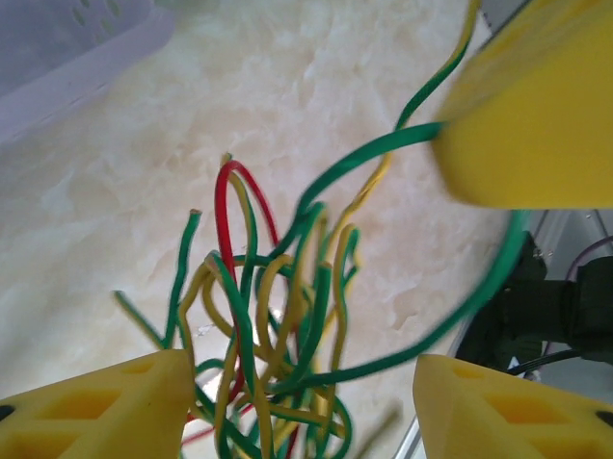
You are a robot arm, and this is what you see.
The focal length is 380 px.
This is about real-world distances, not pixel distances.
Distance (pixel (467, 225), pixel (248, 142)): 25.8 centimeters
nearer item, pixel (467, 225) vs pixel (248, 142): Pixel (248, 142)
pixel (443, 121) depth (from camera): 6.4 centimeters
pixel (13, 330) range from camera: 17.3 centimeters
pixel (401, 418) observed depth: 31.4 centimeters
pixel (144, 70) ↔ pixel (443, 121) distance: 21.0 centimeters
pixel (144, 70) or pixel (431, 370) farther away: Pixel (144, 70)
